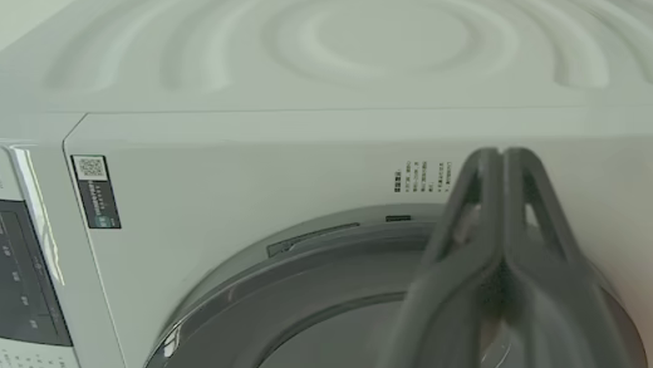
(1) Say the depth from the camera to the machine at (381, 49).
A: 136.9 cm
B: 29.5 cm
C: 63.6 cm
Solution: C: 63.6 cm
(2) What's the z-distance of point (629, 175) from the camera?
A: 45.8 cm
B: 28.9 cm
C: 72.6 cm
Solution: A: 45.8 cm
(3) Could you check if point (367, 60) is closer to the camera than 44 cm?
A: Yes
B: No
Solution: B: No
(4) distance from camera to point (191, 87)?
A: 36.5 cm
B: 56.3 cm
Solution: B: 56.3 cm
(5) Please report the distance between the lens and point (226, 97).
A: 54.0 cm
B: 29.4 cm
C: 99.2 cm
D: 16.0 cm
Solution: A: 54.0 cm
